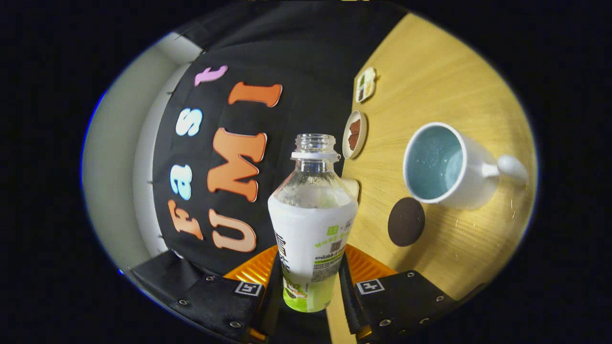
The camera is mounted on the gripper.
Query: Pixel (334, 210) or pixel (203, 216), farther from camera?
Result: Pixel (203, 216).
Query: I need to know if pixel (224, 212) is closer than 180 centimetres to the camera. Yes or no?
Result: Yes.
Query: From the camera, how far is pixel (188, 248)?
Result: 76.5 centimetres.
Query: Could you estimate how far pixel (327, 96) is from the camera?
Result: 66.9 centimetres.
